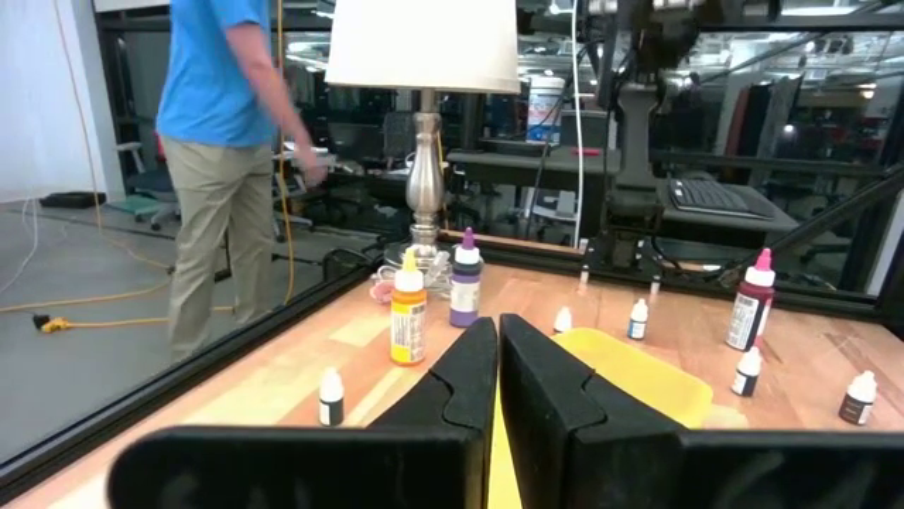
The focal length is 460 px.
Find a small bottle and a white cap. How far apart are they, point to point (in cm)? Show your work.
Small bottle: pixel (858, 402), depth ≈ 40.2 cm
White cap: pixel (331, 383), depth ≈ 37.5 cm
Offset across the image ≈ 46.0 cm
Depth offset = 40.2 − 37.5 = 2.7 cm
Total distance = √(offset across the image² + depth offset²) = √(46.0² + 2.7²) = 46.1 cm
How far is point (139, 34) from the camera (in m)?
2.97
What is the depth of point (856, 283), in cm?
193.6
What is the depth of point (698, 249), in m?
0.83
